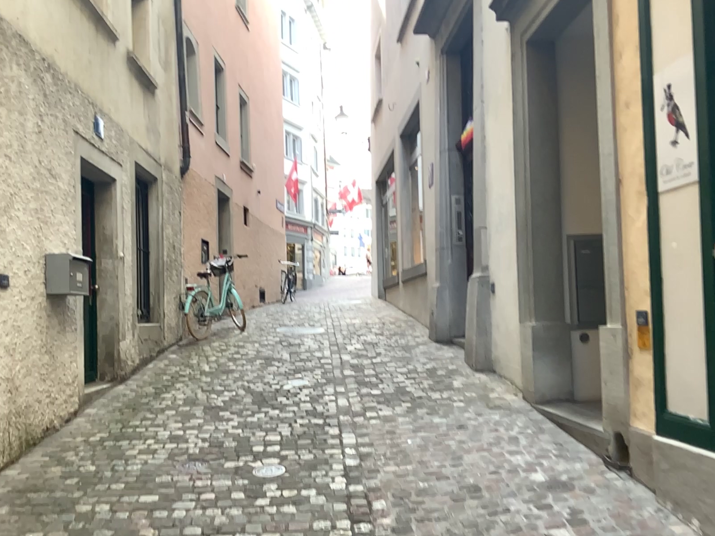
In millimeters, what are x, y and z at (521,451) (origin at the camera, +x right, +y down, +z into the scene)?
(956, 1070, 4150)

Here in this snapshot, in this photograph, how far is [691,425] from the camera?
306 cm

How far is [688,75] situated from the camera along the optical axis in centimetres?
308

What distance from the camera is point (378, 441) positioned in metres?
4.49

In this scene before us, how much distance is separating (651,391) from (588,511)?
651 mm

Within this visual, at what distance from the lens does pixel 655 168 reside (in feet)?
11.1

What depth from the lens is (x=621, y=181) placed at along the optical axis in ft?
12.0

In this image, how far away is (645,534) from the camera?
9.71 feet

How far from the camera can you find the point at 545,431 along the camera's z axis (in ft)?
15.0

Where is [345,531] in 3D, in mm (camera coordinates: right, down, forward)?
(-55, 1187, 3166)

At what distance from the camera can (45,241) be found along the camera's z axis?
15.9 ft

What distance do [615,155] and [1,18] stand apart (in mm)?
3671

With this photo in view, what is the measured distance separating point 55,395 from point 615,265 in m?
3.75

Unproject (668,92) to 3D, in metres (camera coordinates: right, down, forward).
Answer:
(1.38, -0.78, 3.24)

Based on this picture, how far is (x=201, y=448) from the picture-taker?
4.40 meters

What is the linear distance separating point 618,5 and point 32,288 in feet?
12.6

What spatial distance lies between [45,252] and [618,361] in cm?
373
